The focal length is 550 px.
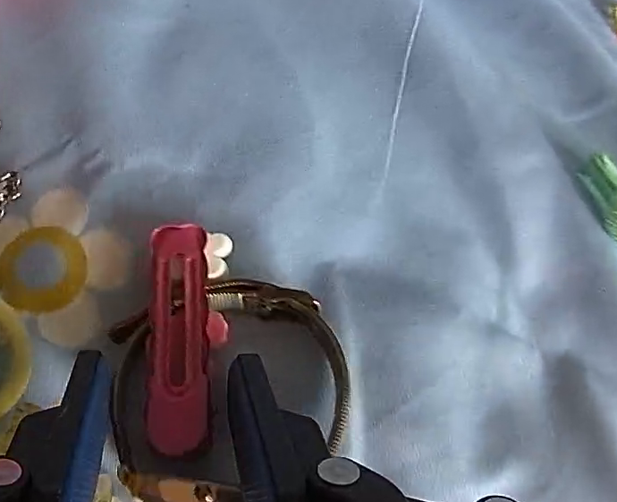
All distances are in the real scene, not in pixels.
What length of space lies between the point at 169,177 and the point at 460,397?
101mm

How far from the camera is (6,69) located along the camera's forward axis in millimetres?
153

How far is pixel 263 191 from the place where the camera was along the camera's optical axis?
15.4cm

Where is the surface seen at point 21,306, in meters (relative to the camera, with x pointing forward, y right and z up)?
(0.128, -0.073, -0.015)

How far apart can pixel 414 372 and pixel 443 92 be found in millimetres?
88

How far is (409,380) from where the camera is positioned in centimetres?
14.1

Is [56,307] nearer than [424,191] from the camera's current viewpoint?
Yes

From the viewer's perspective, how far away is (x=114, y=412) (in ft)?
0.396

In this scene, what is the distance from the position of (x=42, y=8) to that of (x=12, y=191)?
0.076m

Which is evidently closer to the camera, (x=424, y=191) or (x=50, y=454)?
(x=50, y=454)

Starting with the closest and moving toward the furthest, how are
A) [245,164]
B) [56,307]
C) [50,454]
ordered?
[50,454] → [56,307] → [245,164]

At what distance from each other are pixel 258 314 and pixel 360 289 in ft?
0.095

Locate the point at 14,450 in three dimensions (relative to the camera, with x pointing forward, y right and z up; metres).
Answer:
(0.078, -0.047, -0.035)

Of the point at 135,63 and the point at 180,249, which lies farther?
the point at 135,63

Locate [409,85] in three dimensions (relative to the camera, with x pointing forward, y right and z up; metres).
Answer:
(0.171, 0.034, 0.052)

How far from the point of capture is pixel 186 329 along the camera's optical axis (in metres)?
0.123

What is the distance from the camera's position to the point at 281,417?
9.9cm

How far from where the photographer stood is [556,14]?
0.198m

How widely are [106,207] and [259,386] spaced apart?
70 mm

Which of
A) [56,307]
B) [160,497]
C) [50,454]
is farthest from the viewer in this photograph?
[56,307]

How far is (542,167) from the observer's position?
0.165m

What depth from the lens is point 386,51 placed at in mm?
174

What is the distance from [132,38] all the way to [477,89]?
0.115 m
